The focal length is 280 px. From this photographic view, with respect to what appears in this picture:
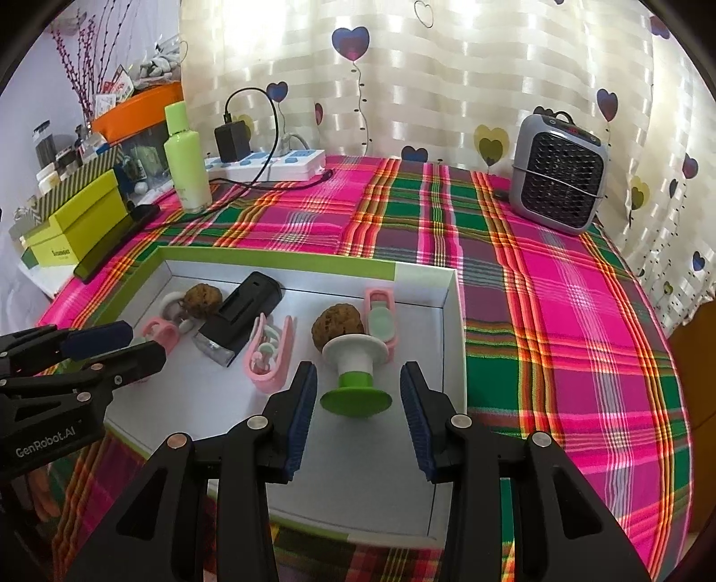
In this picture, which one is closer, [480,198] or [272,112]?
[480,198]

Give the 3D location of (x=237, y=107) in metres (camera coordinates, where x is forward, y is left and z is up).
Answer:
(0.427, 0.246, 0.399)

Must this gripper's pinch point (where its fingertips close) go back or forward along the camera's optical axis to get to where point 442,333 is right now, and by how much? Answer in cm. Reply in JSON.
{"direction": "forward", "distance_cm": 3.9}

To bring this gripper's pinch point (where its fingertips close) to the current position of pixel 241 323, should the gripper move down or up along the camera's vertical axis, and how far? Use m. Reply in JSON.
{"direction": "up", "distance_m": 0.023}

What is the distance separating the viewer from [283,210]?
28.1 centimetres

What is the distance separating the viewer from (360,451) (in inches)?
4.81

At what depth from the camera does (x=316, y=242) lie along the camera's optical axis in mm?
242

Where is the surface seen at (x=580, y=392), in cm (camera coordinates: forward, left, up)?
(13.0, -14.9, -6.1)

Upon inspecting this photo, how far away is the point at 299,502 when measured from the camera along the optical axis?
104 mm

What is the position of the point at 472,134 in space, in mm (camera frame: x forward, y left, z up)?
(385, -201, 289)

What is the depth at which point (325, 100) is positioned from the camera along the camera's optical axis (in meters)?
0.39

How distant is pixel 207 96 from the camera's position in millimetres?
396

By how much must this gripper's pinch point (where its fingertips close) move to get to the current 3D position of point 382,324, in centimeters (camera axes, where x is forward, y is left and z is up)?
(2.0, -1.3, 2.3)

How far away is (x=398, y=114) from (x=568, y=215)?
30.5cm

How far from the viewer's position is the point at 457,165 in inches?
16.71

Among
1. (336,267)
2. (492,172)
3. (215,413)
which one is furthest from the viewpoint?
(492,172)

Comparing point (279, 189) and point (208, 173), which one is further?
point (208, 173)

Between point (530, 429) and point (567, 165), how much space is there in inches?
10.72

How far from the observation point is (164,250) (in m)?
0.20

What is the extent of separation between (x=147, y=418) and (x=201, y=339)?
0.07 m

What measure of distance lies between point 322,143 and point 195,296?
400mm

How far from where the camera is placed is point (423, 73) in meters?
0.32

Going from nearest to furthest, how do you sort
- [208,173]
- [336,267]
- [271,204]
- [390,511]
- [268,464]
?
[268,464], [390,511], [336,267], [271,204], [208,173]

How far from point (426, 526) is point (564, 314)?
0.18 metres

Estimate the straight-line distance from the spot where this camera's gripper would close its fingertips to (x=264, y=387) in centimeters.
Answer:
5.2

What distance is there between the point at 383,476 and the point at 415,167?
1.331 ft

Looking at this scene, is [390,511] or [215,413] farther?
[215,413]
